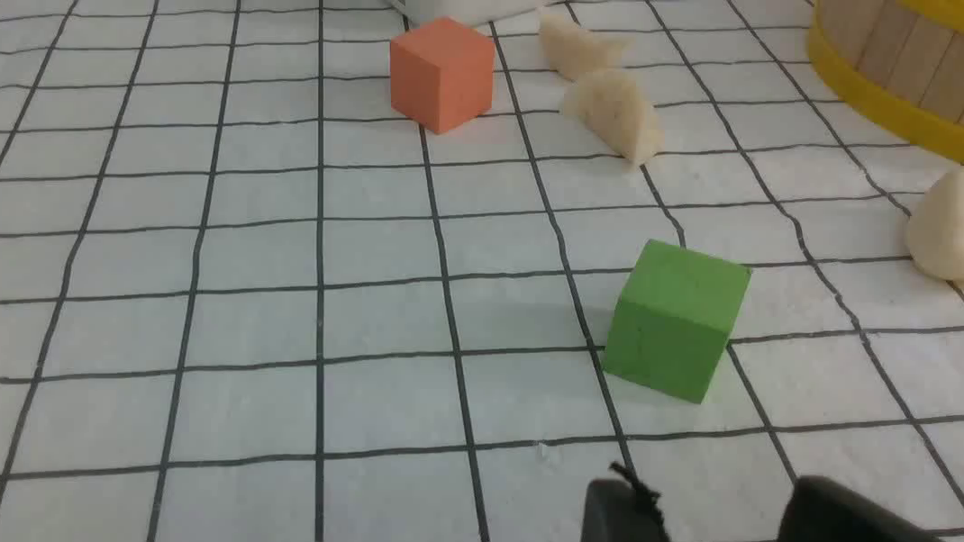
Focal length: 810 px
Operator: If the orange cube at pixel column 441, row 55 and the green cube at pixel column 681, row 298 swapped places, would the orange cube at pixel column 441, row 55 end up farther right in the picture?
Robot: yes
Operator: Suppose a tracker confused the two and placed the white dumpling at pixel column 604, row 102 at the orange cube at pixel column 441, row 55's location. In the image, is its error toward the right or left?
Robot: left
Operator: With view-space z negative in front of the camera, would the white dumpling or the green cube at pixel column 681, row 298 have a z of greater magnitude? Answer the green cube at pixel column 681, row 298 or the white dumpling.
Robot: the white dumpling
